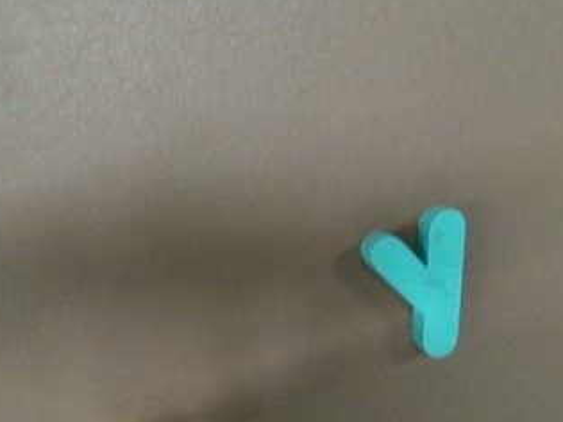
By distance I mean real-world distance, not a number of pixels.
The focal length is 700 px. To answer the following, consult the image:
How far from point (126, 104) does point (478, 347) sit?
4.06 inches

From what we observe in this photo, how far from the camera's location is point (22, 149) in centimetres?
15.1

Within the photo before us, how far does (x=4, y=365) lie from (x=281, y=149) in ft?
0.27

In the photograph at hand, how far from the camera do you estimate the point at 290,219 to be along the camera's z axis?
0.536 feet

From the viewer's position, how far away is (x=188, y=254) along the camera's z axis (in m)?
0.16

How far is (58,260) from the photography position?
15.5 centimetres

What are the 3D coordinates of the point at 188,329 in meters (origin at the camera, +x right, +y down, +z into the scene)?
(-0.022, 0.028, 0.162)

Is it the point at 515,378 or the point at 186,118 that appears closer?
the point at 186,118

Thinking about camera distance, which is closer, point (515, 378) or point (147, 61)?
point (147, 61)

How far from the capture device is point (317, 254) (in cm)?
16.5

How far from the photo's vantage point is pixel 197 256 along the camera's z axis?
161mm

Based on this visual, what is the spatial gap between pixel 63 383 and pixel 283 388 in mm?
53

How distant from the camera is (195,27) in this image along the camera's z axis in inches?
6.11

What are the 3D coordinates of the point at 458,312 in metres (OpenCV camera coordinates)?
(0.042, 0.025, 0.172)

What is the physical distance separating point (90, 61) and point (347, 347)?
0.296ft

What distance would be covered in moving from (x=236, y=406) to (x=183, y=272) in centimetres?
3.6

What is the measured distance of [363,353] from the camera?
0.558ft

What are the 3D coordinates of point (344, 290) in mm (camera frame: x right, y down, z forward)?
(15, 19, 168)

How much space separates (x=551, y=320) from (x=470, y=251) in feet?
0.09

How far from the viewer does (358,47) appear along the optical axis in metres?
0.16
